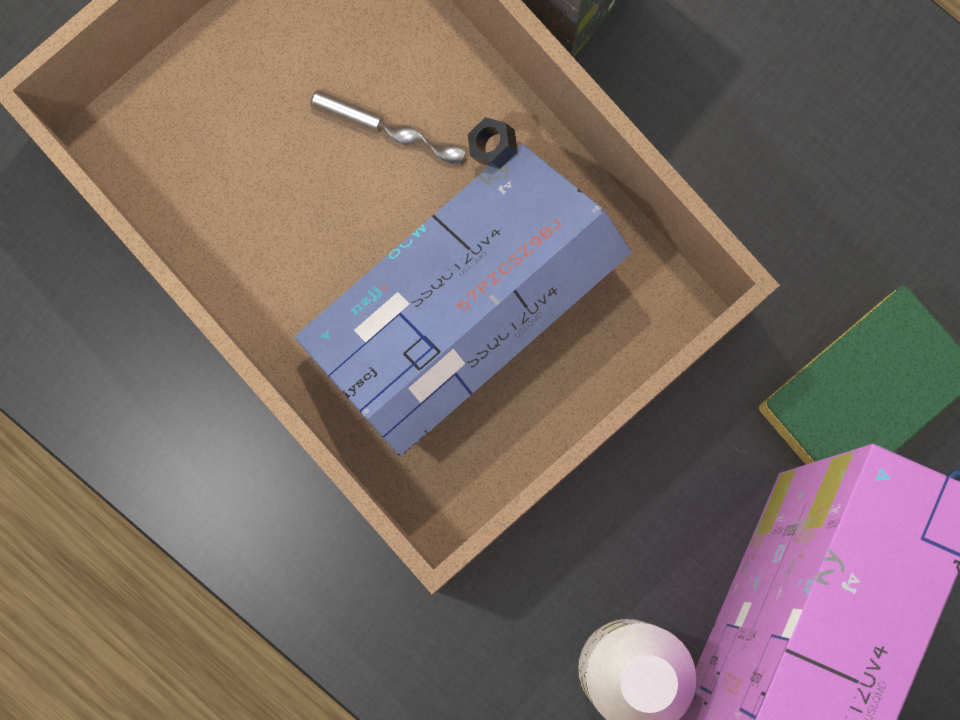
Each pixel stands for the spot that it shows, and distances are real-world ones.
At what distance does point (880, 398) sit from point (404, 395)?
28.7cm

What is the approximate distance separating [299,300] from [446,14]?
0.663ft

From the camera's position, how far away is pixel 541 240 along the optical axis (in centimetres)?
118.8

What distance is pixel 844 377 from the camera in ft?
4.024

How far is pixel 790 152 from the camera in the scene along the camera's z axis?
1281 mm

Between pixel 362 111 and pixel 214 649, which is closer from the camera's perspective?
pixel 362 111

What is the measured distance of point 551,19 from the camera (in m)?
1.229

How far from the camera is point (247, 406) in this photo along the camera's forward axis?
1266 mm

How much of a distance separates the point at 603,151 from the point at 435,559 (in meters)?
0.268

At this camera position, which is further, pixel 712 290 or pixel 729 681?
pixel 712 290

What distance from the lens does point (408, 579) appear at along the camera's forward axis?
4.118ft

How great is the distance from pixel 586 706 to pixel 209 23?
483 mm

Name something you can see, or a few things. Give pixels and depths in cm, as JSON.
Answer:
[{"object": "sponge", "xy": [870, 383], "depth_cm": 122.6}, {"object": "box", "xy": [463, 296], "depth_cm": 119.0}]

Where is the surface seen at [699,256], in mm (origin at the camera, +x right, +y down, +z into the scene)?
(131, -62, 1228)

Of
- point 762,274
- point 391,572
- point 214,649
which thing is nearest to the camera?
point 762,274

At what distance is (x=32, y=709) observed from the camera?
2060mm

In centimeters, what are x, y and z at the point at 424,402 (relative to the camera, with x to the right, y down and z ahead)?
(-3.2, 2.4, 118.2)

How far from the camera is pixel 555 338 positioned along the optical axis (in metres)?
1.267
